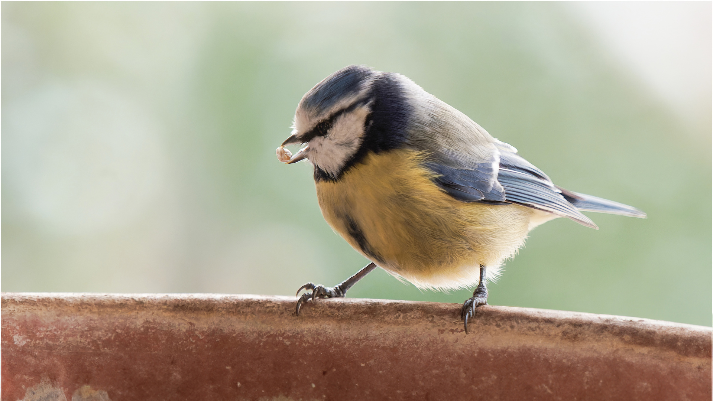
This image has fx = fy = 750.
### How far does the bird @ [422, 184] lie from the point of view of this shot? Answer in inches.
8 inches or so.

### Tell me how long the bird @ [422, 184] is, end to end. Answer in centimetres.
Looks like 10 centimetres.

